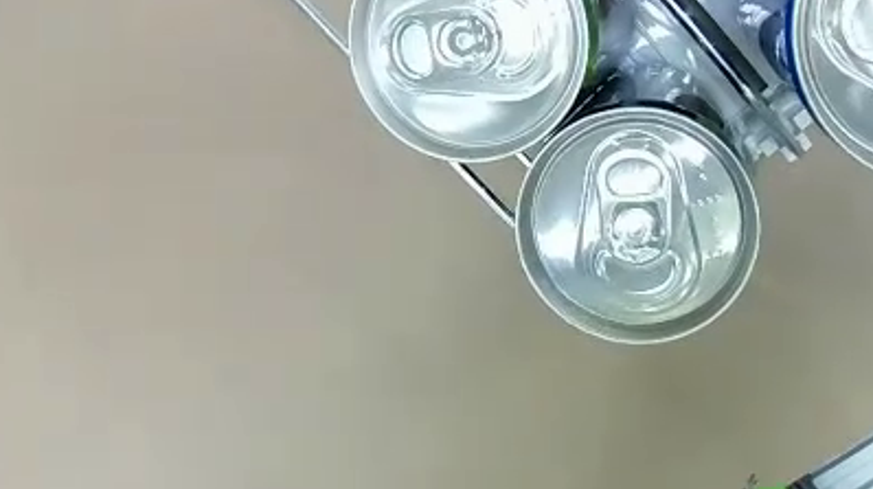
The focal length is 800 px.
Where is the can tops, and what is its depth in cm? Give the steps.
Position in the image: (637, 222)
Opposite edges: (516, 224), (757, 224)
Size in pixels = 757 − 516 = 241 px
Physical size ≈ 5.1 cm
Distance = focal length × physical size ÷ size in pixels = 800 × 5.1 ÷ 241 = 16.9 cm
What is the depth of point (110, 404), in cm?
40.8
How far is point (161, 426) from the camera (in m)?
0.402
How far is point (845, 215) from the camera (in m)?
0.267
